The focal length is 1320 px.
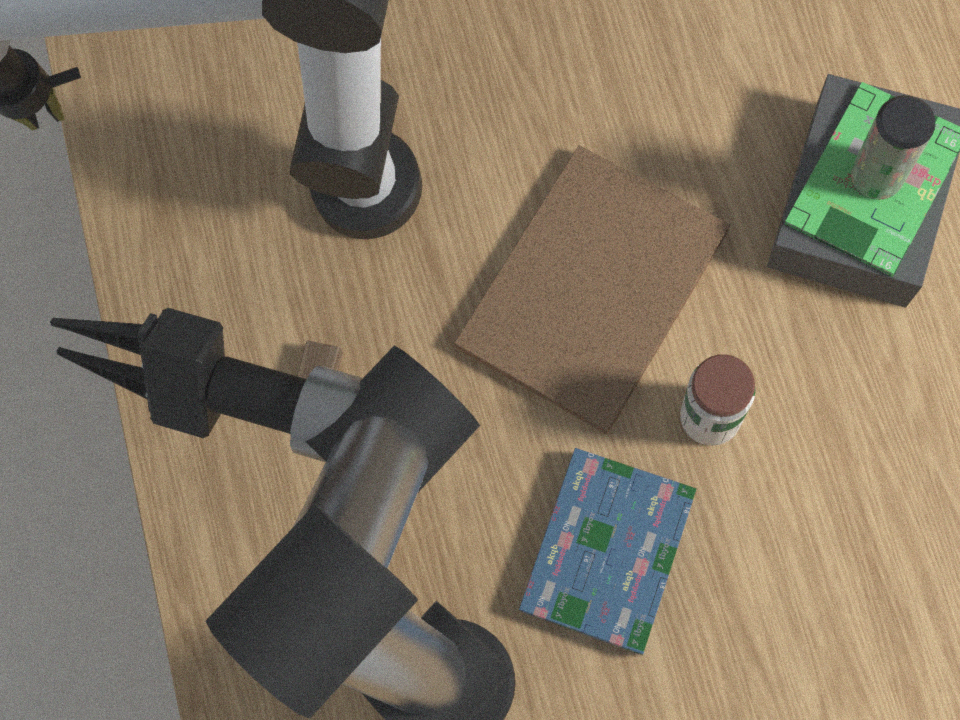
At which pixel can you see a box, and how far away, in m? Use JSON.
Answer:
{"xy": [608, 551], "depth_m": 1.313}

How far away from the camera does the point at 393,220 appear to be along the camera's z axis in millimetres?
1418

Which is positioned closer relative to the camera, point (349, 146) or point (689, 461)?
point (349, 146)

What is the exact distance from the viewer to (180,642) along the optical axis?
135.4 cm

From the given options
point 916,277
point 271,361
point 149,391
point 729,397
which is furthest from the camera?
point 271,361

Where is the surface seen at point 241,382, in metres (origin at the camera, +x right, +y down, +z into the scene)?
(-0.183, 0.017, 1.013)

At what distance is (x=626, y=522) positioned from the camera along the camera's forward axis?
131.9 centimetres

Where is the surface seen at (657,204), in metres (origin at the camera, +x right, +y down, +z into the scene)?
(0.189, -0.166, 1.407)

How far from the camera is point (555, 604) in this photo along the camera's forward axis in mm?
1304

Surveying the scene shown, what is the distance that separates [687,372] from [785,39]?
39.9 cm

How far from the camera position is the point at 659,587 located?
130.0 centimetres

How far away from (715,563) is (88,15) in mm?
781

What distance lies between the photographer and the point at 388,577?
816 millimetres

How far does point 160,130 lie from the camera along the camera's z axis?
4.933 ft

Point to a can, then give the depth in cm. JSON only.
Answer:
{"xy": [892, 146], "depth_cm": 120.4}

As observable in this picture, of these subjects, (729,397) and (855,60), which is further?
(855,60)

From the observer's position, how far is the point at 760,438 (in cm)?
135.7

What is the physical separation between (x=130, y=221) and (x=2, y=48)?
0.915 ft

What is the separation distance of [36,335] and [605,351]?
137.8 cm
